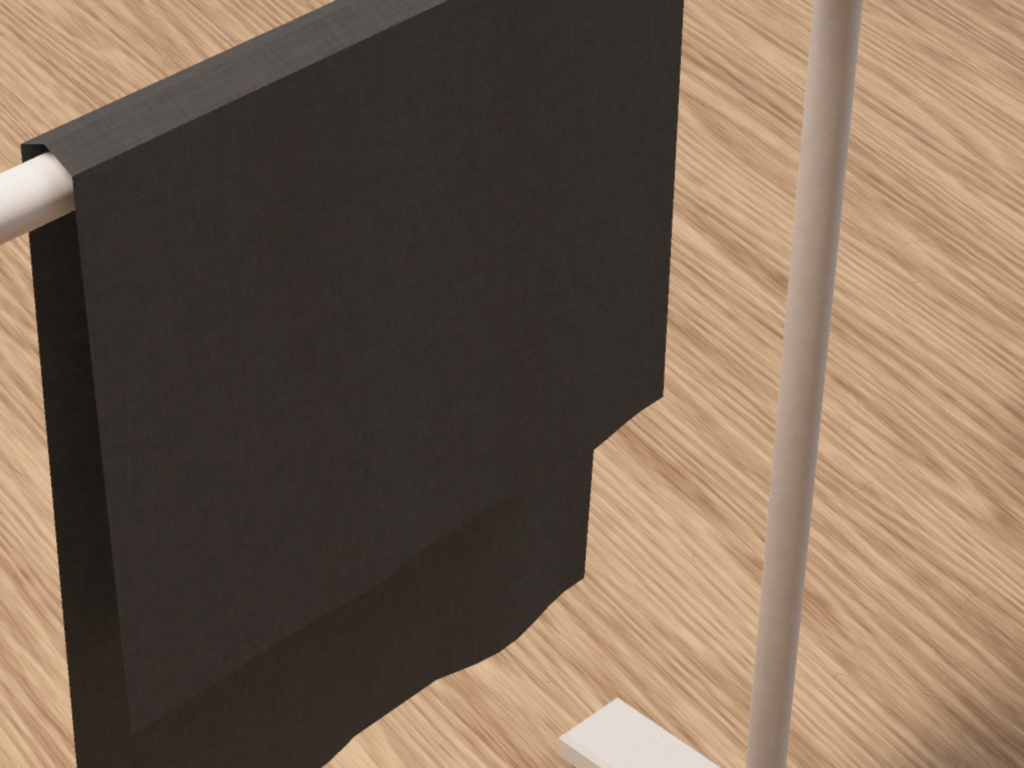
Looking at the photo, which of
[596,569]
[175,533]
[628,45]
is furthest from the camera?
[596,569]

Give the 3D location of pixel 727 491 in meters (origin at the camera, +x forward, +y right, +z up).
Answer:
(1.163, 0.085, -0.042)

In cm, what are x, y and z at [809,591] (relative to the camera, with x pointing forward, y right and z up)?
(111.6, 11.2, -7.8)

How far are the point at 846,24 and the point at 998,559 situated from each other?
0.38 m

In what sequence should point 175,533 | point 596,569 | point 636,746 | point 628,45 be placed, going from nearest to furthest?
point 175,533
point 628,45
point 636,746
point 596,569

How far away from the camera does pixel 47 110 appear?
4.534 ft

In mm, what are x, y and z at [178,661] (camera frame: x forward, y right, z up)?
(705, -79, -66)

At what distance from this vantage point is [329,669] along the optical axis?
0.79 meters

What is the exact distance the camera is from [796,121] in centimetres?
138.6

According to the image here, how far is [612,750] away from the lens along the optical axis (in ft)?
3.37

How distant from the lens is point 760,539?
44.88 inches

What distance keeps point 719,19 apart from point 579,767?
0.54 m

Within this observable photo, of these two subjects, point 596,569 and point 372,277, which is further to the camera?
point 596,569

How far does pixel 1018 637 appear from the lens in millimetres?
1097

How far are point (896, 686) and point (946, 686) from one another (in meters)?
0.02

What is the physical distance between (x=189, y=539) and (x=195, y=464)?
20 mm

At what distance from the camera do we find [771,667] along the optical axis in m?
0.94

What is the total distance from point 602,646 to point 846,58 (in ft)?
1.11

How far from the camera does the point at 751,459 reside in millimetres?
1180

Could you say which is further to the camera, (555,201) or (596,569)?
(596,569)

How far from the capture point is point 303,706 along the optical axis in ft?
2.60

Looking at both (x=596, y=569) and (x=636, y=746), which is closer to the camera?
(x=636, y=746)

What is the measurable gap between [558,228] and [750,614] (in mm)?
392
